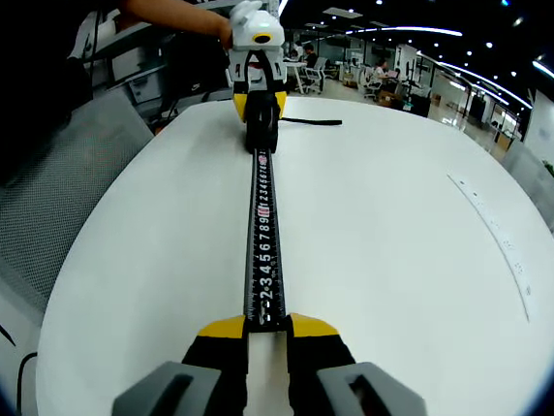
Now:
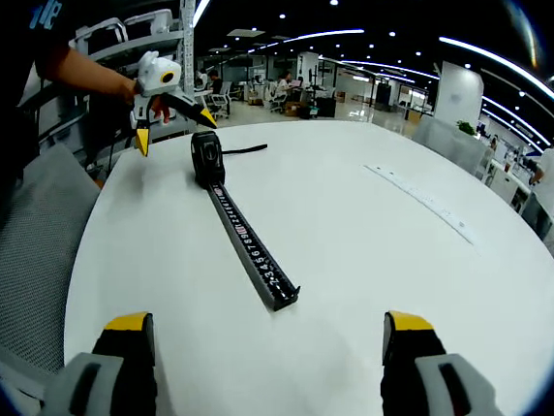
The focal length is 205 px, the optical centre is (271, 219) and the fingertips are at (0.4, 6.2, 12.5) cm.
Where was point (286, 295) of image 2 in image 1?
[270, 319]
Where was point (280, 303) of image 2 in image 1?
[257, 326]
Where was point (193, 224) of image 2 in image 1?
[219, 191]
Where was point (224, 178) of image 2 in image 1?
[275, 146]
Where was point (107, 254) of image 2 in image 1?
[126, 204]
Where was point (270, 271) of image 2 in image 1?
[270, 277]
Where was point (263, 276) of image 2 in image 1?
[256, 282]
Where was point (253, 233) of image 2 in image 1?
[275, 219]
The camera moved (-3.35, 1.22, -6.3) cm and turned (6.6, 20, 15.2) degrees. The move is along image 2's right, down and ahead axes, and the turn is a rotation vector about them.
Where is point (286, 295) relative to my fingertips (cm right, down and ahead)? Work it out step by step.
Same point in image 1: (270, 319)
Lens distortion: small
With the camera's turn undone = (270, 319) rotated by (-6.6, -20, -15.2) degrees = (227, 362)
Shift in y = 362 - 295 = 67 px
Pixels from centre = 362 - 219 = 143 px
Depth = (focal length × move down - pixels from centre × move ahead) / shift = (205 × 1.22 - 143 × (-6.3)) / 67 = (250.1 - (-900.9)) / 67 = 1151 / 67 = 17.2 cm
Right of the camera ≈ 1.3 cm
Down from the camera ≈ 6.7 cm
From the fingertips = (right, down, depth) - fingertips = (1.3, 6.7, 17.2) - (0.4, 6.2, 12.5) = (0.9, 0.5, 4.7) cm
Would closing now pinch that exact spot? no
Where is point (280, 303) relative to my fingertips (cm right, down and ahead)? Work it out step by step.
Same point in image 1: (257, 326)
Lens distortion: large, but it mostly cancels out here
With the camera's turn undone = (257, 326) rotated by (-6.6, -20, -15.2) degrees = (215, 377)
Shift in y = 377 - 303 = 74 px
Pixels from centre = 377 - 219 = 158 px
Depth = (focal length × move down - pixels from centre × move ahead) / shift = (205 × 1.22 - 158 × (-6.3)) / 74 = (250.1 - (-995.4)) / 74 = 1245.5 / 74 = 16.8 cm
Right of the camera ≈ 0.8 cm
Down from the camera ≈ 7.2 cm
From the fingertips = (right, down, depth) - fingertips = (0.8, 7.2, 16.8) - (0.4, 6.2, 12.5) = (0.4, 1.0, 4.3) cm
Would closing now pinch that exact spot? no
